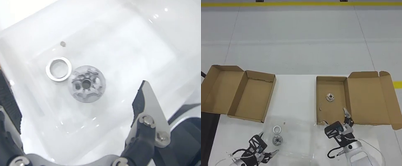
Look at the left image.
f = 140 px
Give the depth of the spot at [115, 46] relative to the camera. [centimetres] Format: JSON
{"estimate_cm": 29.4}
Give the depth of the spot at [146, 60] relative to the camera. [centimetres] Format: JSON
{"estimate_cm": 29.9}
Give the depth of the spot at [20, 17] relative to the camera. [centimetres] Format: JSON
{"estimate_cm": 27.2}
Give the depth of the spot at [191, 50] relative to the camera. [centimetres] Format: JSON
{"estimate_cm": 29.9}
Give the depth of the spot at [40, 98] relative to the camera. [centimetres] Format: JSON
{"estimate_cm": 24.6}
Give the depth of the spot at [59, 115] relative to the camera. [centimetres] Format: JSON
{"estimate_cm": 25.2}
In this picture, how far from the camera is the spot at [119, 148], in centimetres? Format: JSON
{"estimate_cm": 26.3}
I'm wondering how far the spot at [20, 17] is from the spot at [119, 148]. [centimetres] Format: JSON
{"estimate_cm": 33.1}
